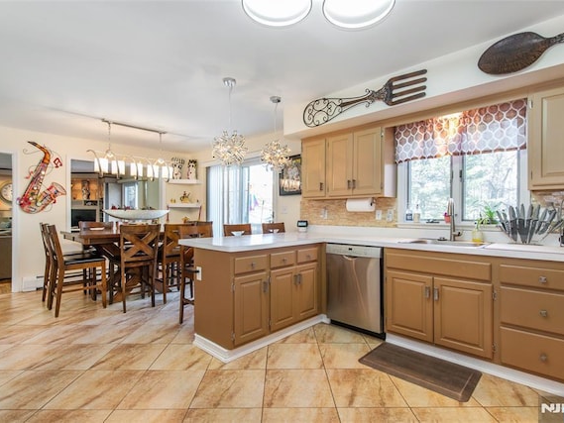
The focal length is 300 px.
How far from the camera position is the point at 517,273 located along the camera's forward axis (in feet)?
6.56

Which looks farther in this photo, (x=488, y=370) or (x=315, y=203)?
(x=315, y=203)

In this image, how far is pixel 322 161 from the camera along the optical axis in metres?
3.58

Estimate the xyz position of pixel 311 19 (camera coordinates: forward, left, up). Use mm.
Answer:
(1953, -196, 1261)

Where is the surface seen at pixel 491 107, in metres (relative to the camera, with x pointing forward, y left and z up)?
(2.56, -1.81, 0.90)

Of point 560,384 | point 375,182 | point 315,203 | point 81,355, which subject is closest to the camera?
point 560,384

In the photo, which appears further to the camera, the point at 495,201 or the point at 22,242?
the point at 22,242

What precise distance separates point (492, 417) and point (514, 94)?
228 centimetres

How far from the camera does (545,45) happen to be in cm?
196

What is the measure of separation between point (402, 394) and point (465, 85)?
230 centimetres

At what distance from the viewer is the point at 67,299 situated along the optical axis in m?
3.98

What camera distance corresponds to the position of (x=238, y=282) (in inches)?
92.2

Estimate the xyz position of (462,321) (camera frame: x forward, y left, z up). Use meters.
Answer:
(2.23, -1.36, -0.83)

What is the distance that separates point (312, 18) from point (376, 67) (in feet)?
3.09

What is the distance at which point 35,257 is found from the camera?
4599 millimetres

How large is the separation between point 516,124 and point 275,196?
120 inches

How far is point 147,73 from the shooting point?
8.88 feet

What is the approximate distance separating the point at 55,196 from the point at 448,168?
554 centimetres

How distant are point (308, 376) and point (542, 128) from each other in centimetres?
248

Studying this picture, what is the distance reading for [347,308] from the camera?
9.51 feet

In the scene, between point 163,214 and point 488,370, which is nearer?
point 488,370

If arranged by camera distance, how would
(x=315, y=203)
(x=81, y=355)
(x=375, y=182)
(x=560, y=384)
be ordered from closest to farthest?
(x=560, y=384), (x=81, y=355), (x=375, y=182), (x=315, y=203)

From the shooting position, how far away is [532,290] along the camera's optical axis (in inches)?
76.5
